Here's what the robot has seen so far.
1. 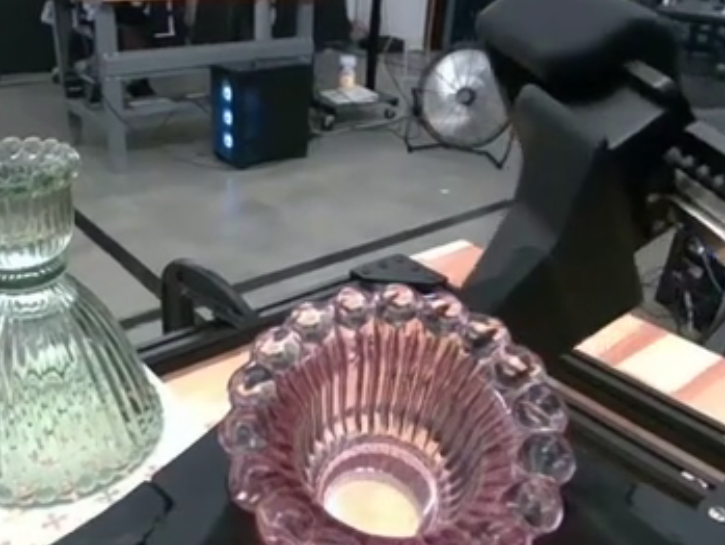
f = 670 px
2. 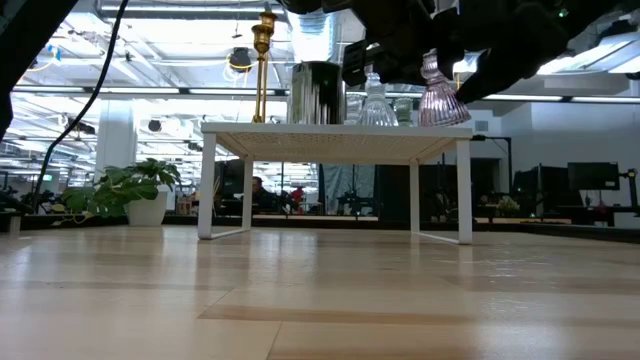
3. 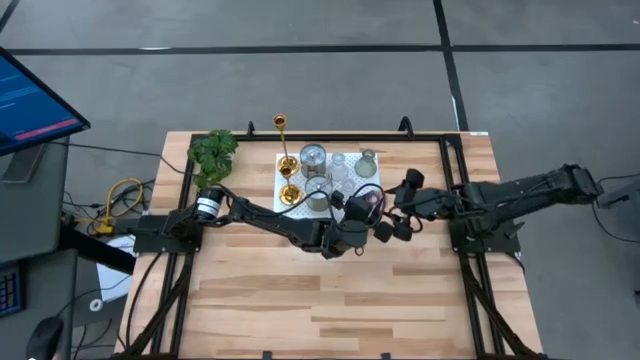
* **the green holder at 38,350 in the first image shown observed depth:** 20.4 cm
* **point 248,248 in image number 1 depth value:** 280.7 cm
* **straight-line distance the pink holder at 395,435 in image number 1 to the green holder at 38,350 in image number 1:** 15.6 cm
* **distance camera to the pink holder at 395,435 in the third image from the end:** 9.0 cm
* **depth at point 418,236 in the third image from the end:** 305.6 cm
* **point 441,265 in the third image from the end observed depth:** 70.6 cm
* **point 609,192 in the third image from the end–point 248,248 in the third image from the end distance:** 270.2 cm
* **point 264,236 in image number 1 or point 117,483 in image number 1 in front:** point 117,483 in image number 1
